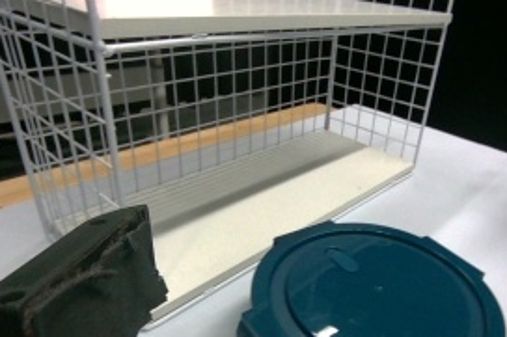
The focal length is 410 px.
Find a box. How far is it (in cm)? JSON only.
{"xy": [377, 324], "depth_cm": 21.7}
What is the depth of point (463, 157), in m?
0.62
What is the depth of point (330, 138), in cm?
59.3
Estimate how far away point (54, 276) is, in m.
0.06
